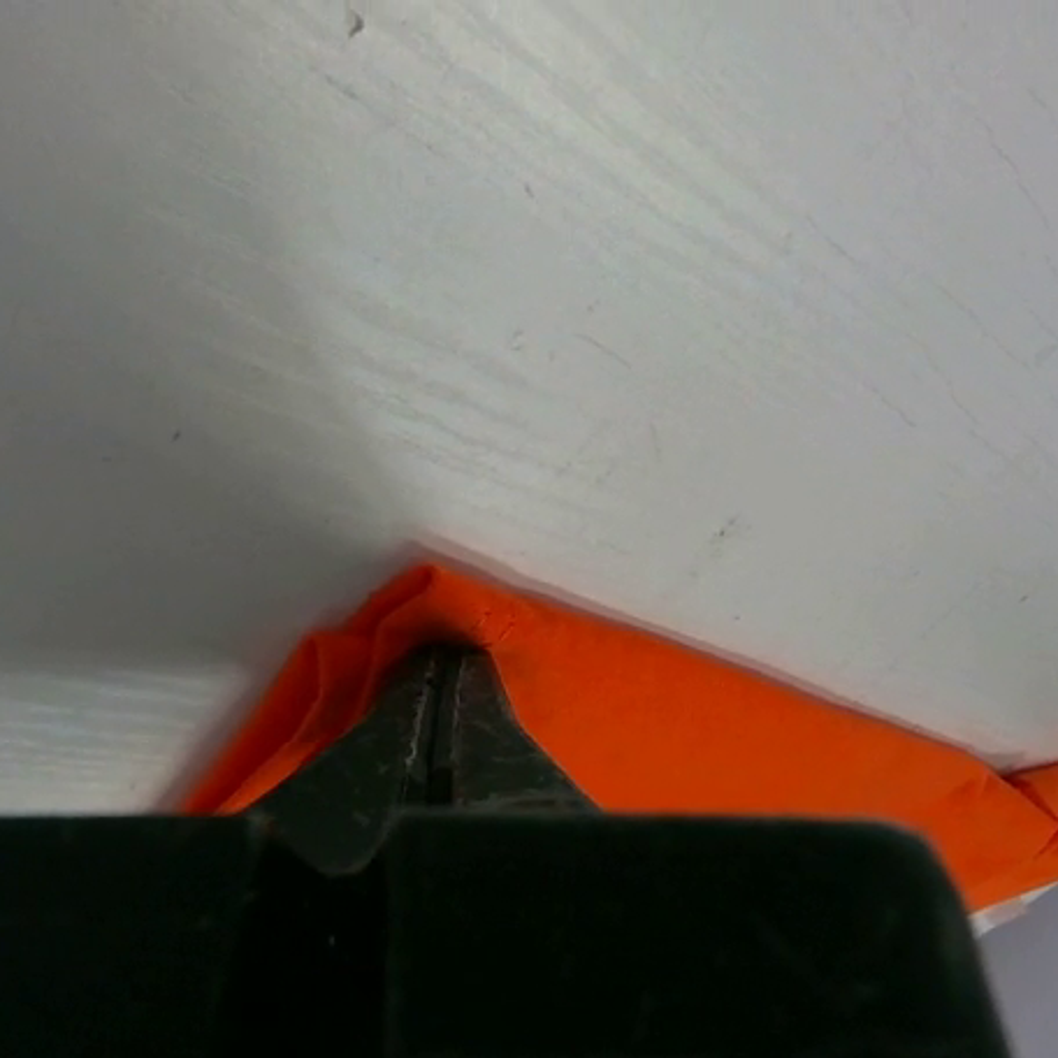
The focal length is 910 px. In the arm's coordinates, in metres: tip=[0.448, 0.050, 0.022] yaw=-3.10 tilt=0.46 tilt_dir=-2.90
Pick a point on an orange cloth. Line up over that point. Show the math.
Orange cloth: at (657, 729)
Where the gripper would land: (438, 645)
Error right in the picture ≈ 0.051 m
Error up in the picture ≈ -0.055 m
Picture right, in the arm's axes = (cos(yaw), sin(yaw)) = (cos(-3.10), sin(-3.10)) = (-0.999, -0.042)
Picture up, in the arm's axes = (-sin(yaw), cos(yaw)) = (0.042, -0.999)
Move = error right × picture right + error up × picture up = 0.051 × (-0.999, -0.042) + (-0.055) × (0.042, -0.999) = (-0.053, 0.053) m
Goal = tip + move = (0.448, 0.050) + (-0.053, 0.053) = (0.395, 0.103) m
Length of the move = √((-0.053)² + 0.053²) = 0.075 m
Already lined up (within 0.02 m)? 0.075 ≥ 0.02, so no
